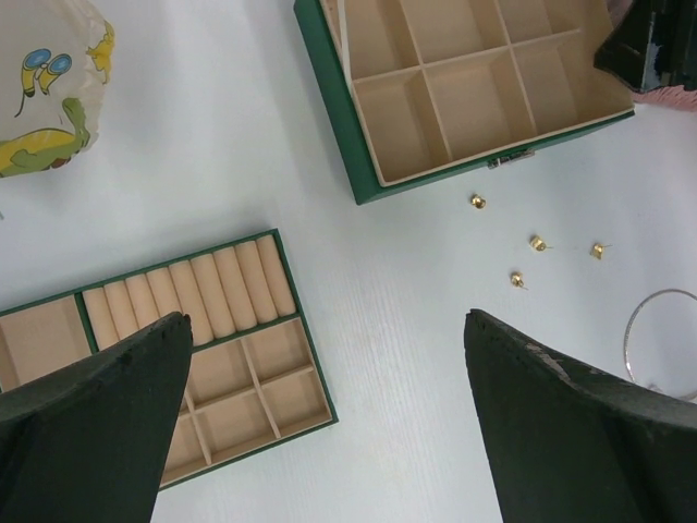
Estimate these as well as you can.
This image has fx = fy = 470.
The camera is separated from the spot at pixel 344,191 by 38.8cm.
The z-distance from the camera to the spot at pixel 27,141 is 19.5cm.
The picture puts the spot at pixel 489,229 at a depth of 41.6cm.
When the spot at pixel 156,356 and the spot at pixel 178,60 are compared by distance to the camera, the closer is the spot at pixel 156,356.
